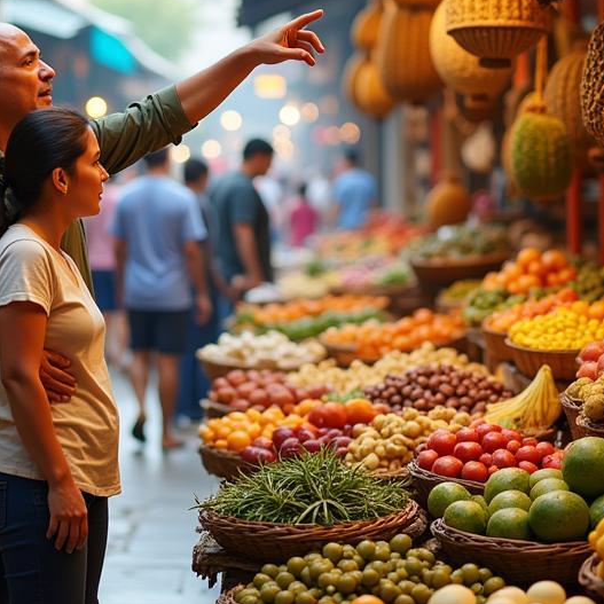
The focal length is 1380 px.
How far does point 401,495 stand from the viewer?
384 centimetres

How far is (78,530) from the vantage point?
10.6ft

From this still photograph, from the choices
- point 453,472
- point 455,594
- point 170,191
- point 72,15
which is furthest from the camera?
point 72,15

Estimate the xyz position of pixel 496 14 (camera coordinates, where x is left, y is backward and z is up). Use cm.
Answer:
(-65, -461, 96)

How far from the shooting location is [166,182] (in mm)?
9733

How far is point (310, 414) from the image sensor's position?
192 inches

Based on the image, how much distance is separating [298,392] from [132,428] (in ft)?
15.4

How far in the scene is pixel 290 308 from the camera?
8.62 metres

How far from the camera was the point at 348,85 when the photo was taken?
36.0 ft

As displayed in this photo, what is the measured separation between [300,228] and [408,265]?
9.81 metres

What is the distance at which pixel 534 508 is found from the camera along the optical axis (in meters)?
3.33

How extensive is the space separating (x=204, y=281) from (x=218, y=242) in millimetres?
1500

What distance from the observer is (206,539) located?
3.95 m

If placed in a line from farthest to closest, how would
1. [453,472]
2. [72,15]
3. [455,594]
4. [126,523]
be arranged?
[72,15] > [126,523] > [453,472] > [455,594]

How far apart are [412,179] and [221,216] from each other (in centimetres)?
710

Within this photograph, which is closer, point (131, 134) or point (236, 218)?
point (131, 134)

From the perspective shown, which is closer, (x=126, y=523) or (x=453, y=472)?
(x=453, y=472)

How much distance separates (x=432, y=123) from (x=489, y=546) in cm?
1245

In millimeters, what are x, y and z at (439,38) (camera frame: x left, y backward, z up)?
(-611, -6162, 1173)

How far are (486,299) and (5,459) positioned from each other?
3604mm

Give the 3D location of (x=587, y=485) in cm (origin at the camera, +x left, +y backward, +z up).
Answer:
(-68, -341, -44)

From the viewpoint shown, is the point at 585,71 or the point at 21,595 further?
the point at 585,71

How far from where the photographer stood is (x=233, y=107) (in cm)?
4864
